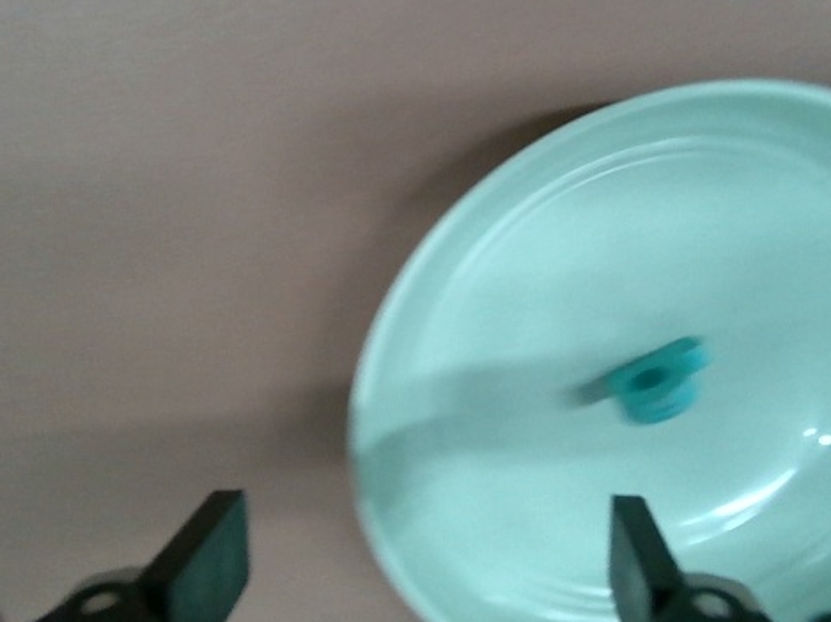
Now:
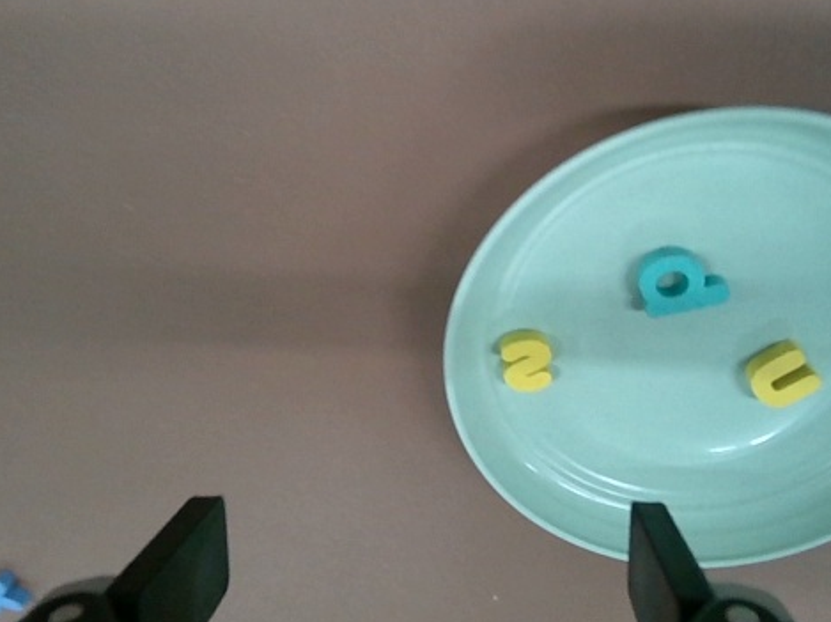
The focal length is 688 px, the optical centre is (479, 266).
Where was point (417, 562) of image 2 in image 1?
out of view
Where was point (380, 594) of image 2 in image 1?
out of view
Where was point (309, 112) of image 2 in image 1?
[120, 177]
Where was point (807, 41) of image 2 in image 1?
[733, 7]
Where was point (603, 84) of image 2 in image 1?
[502, 89]
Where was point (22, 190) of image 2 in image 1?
out of view
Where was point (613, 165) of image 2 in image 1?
[534, 186]
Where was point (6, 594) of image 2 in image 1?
out of view
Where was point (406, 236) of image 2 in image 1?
[280, 324]
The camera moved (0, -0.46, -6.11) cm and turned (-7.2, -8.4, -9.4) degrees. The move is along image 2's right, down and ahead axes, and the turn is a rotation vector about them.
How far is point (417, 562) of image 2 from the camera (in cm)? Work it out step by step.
In image 1: out of view, so can't triangulate
Depth by eye ≈ 34.9 cm
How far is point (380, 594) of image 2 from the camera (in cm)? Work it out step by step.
In image 1: out of view, so can't triangulate
Depth by eye ≈ 36.2 cm
